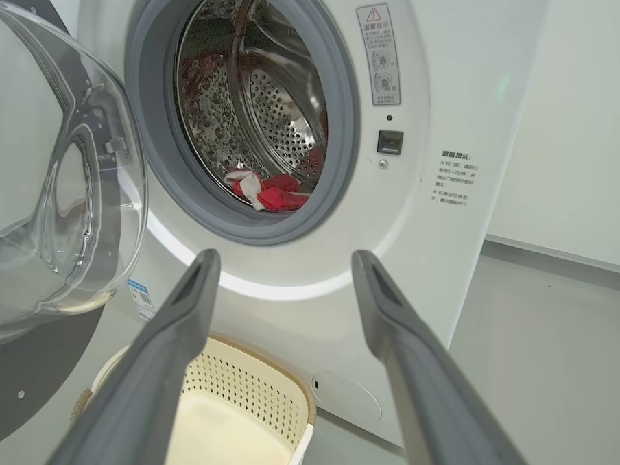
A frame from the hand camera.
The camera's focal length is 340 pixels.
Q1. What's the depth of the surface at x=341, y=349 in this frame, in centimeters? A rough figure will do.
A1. 44 centimeters.

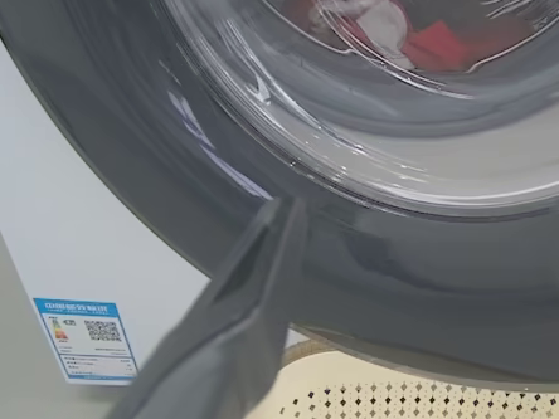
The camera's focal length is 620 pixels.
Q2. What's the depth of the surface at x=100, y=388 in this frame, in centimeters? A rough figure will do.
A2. 62 centimeters.

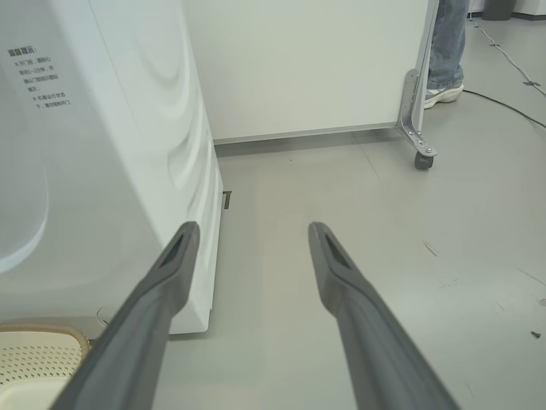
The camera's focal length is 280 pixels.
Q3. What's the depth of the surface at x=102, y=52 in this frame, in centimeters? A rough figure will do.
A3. 22 centimeters.

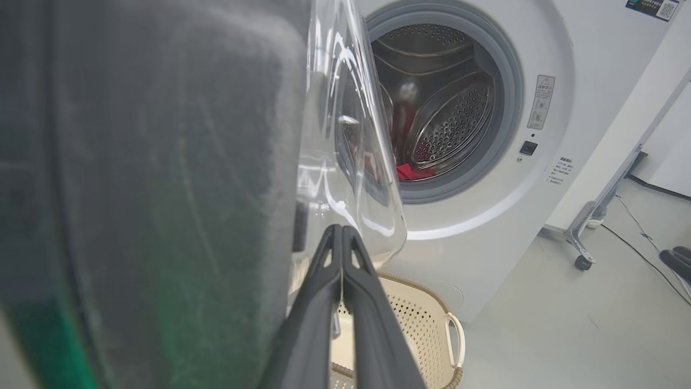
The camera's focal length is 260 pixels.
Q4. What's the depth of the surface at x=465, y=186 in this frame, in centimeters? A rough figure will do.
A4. 46 centimeters.

